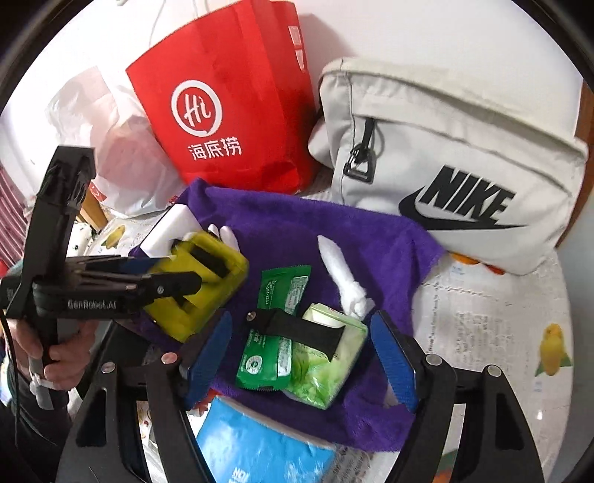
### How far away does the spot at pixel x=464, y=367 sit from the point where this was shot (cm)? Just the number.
15

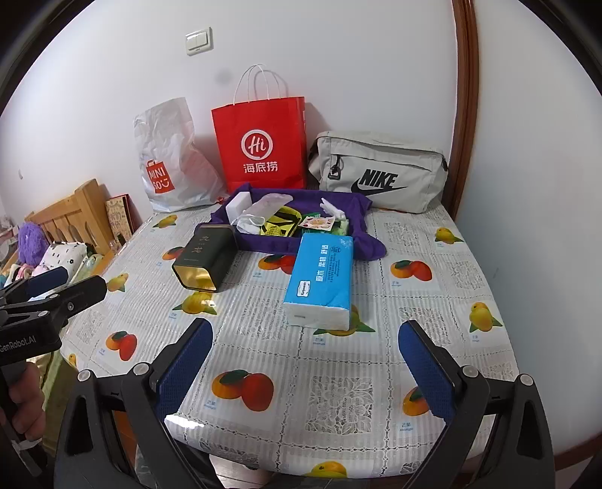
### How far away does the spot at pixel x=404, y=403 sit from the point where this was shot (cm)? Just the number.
23

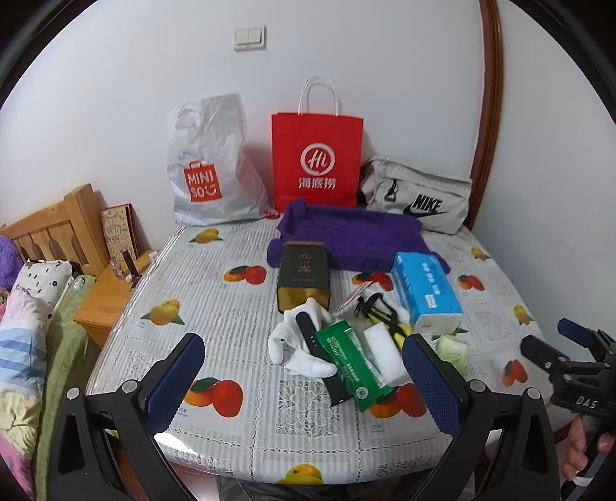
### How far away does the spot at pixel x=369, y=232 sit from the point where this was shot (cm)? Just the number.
58

